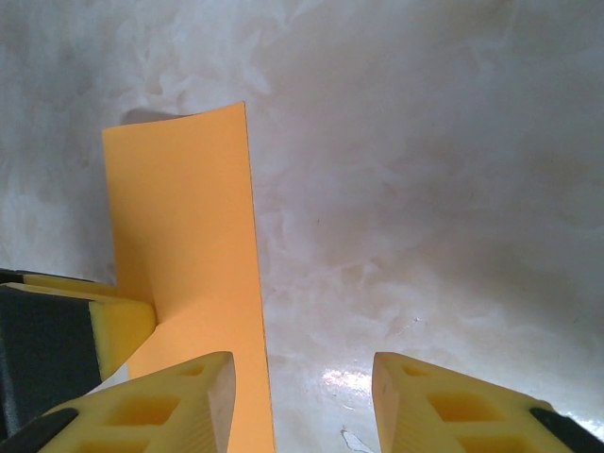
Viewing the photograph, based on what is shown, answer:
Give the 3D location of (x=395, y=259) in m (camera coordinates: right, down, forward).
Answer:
(0.032, 0.010, 0.125)

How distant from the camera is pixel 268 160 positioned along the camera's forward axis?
5.95 inches

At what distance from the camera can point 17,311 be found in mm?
141

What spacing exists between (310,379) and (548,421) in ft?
0.34

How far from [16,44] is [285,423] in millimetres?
321

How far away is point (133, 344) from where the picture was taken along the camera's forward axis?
0.17 m

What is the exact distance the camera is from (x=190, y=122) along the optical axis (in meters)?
0.17

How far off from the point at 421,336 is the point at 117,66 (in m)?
0.21

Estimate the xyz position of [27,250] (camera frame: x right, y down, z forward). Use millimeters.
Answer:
(-230, 17, 309)

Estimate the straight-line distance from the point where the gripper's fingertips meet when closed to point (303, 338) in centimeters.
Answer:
5.9

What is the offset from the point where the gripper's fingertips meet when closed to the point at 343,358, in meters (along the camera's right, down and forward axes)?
(0.015, 0.014, 0.049)

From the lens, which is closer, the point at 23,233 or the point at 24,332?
the point at 24,332

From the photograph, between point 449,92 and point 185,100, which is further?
point 185,100

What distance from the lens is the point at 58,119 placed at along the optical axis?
0.25 m

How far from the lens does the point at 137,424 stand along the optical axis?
72mm

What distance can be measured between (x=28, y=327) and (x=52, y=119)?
174 mm

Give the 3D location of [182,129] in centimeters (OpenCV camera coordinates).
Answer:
(-5.8, -4.9, 17.8)

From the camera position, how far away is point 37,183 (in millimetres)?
282

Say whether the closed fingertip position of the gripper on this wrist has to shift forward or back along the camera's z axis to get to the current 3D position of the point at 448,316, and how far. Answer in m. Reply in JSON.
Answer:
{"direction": "forward", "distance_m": 0.024}

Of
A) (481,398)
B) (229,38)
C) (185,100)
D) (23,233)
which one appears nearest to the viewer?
(481,398)

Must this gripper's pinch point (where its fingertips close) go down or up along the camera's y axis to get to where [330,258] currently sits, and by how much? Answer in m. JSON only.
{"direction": "up", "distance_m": 0.025}

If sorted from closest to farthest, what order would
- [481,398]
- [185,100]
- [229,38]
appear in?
[481,398] < [229,38] < [185,100]

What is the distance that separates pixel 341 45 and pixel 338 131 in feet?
0.10

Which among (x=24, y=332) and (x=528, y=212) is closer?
(x=528, y=212)

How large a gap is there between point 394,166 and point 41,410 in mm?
164

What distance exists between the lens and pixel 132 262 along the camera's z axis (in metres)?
0.21

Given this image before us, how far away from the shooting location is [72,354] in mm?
151
